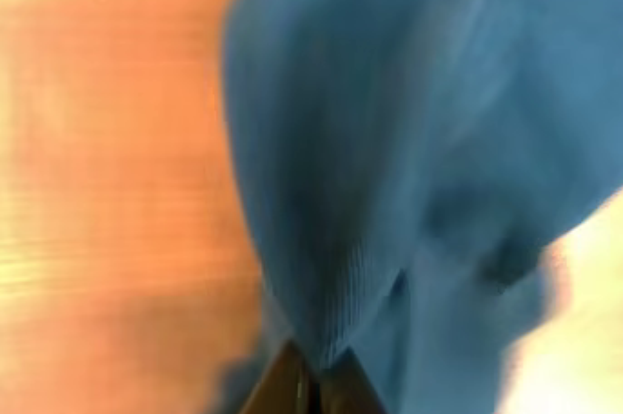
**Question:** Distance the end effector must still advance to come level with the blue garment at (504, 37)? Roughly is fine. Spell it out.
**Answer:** Twenty-four centimetres

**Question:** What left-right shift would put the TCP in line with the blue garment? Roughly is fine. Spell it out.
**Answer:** Ten centimetres right

